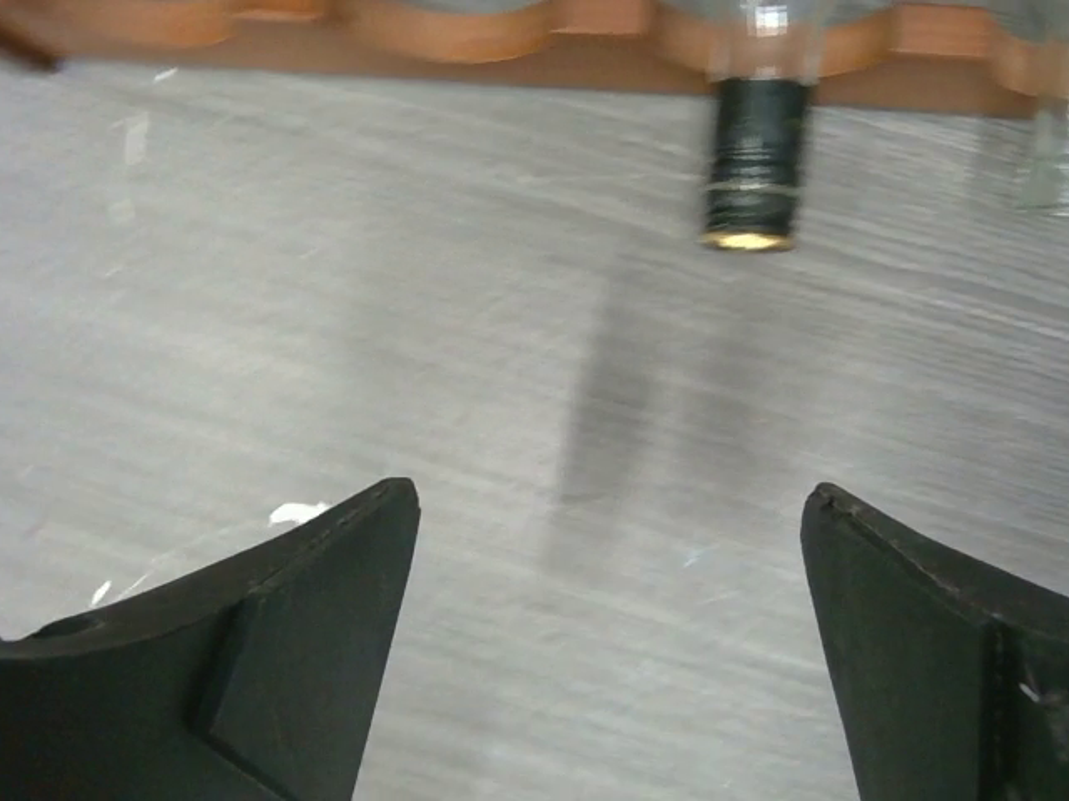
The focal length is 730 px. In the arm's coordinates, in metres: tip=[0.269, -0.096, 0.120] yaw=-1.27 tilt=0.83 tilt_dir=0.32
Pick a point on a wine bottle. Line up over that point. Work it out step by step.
Wine bottle: at (752, 169)
Where the gripper would land: (615, 445)
Gap right in the image ≈ 0.042 m
Gap up in the image ≈ 0.083 m
Image right, in the arm's axes = (cos(yaw), sin(yaw)) = (cos(-1.27), sin(-1.27)) = (0.296, -0.955)
Image up, in the arm's axes = (-sin(yaw), cos(yaw)) = (0.955, 0.296)
Move = gap right × image right + gap up × image up = 0.042 × (0.296, -0.955) + 0.083 × (0.955, 0.296) = (0.092, -0.016) m
Target = tip + move = (0.269, -0.096) + (0.092, -0.016) = (0.361, -0.112) m
Length of the move = √(0.092² + (-0.016)²) = 0.093 m
Already lined up (within 0.02 m)? 0.093 ≥ 0.02, so no
